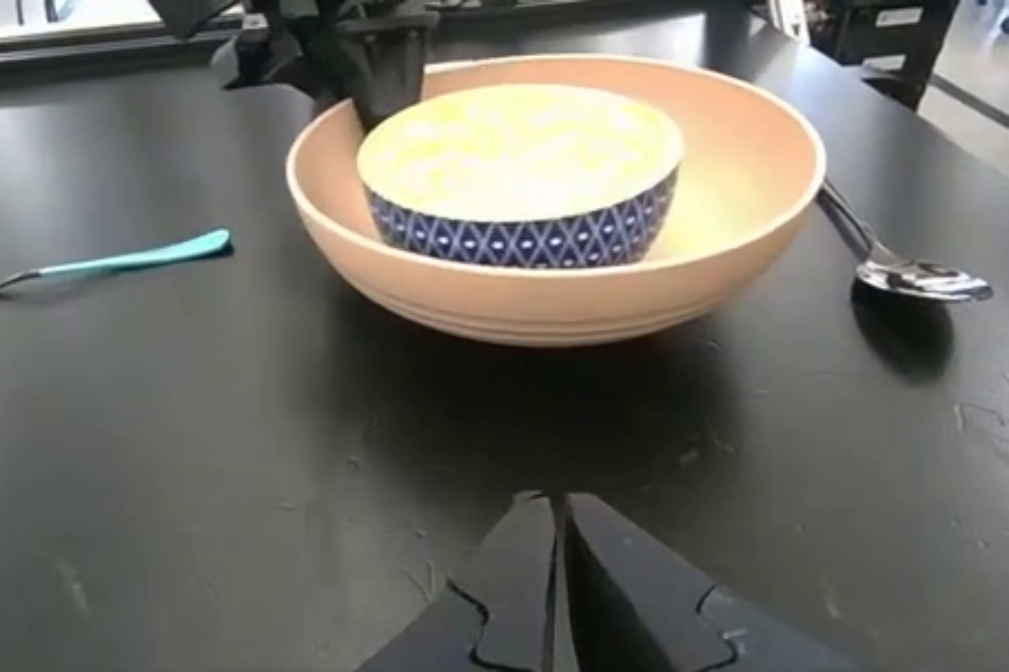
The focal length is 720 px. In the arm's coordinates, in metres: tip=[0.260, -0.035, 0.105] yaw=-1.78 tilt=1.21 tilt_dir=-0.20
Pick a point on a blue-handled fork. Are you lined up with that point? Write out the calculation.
Blue-handled fork: at (25, 271)
Going straight down, the gripper lands: below the image
Error right in the image ≈ -0.266 m
Error up in the image ≈ 0.265 m
Image right, in the arm's axes = (cos(yaw), sin(yaw)) = (cos(-1.78), sin(-1.78)) = (-0.208, -0.978)
Image up, in the arm's axes = (-sin(yaw), cos(yaw)) = (0.978, -0.208)
Move = error right * image right + error up * image up = -0.266 * (-0.208, -0.978) + 0.265 * (0.978, -0.208) = (0.314, 0.205) m
Target = tip + move = (0.260, -0.035) + (0.314, 0.205) = (0.574, 0.170) m
Length of the move = sqrt(0.314^2 + 0.205^2) = 0.375 m
Lined up (within 0.02 m)? 0.375 >= 0.02, so no
